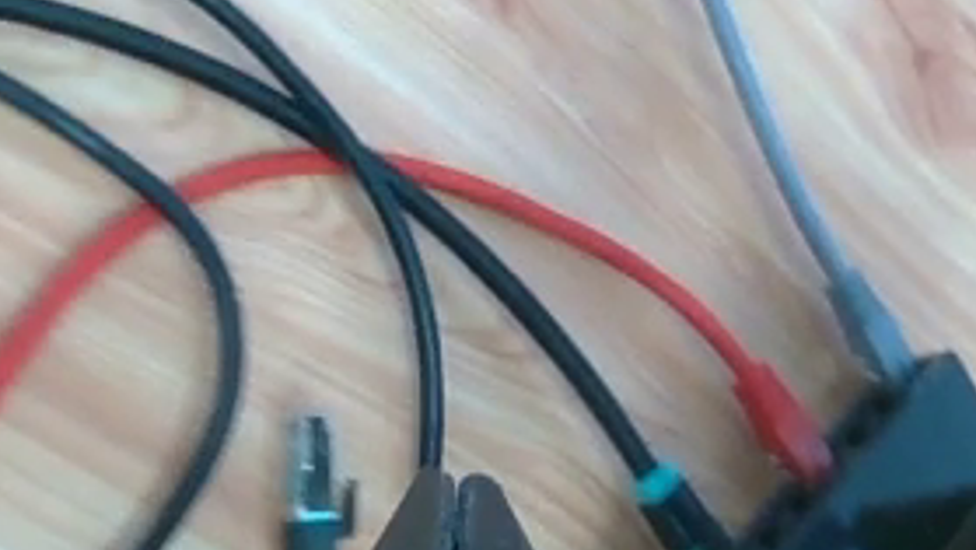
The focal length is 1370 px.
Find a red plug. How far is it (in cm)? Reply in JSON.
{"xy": [785, 432], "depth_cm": 34.7}
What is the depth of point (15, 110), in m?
0.274
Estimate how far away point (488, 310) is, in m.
0.326
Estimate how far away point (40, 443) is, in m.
0.266
